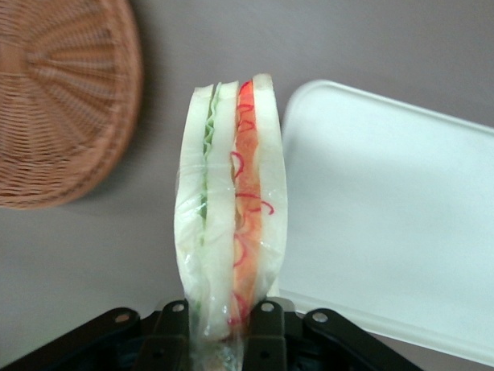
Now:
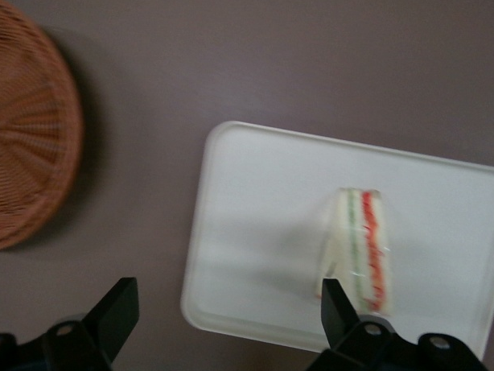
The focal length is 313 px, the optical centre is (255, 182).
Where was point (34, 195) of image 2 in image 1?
[80, 147]
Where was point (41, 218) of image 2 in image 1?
[93, 179]
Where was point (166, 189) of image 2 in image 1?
hidden
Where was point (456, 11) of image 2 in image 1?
out of view
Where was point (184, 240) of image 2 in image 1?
hidden
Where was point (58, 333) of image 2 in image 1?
on the gripper
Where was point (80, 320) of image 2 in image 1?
on the gripper
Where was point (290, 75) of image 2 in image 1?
[405, 21]
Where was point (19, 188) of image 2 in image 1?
[62, 137]
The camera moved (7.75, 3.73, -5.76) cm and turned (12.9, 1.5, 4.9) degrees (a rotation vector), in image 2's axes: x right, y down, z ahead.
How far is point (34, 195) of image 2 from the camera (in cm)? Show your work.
In image 1: (80, 147)
Lens distortion: small
With the camera's turn undone = (80, 147) rotated by (-12.9, -1.5, -4.9) degrees = (69, 234)
Disparity in y = 234 - 195 = 39 px
Pixels from centre = 234 - 182 = 52 px
Depth = (focal length * move down - pixels from centre * move ahead) / disparity = (313 * 3.73 - 52 * (-5.76)) / 39 = (1167.49 - (-299.52)) / 39 = 1467.01 / 39 = 37.6 cm
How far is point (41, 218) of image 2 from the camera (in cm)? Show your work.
In image 1: (93, 179)
Lens distortion: small
With the camera's turn undone = (93, 179) rotated by (-12.9, -1.5, -4.9) degrees = (81, 266)
Disparity in y = 266 - 218 = 48 px
Pixels from centre = 266 - 182 = 84 px
Depth = (focal length * move down - pixels from centre * move ahead) / disparity = (313 * 3.73 - 84 * (-5.76)) / 48 = (1167.49 - (-483.84)) / 48 = 1651.33 / 48 = 34.4 cm
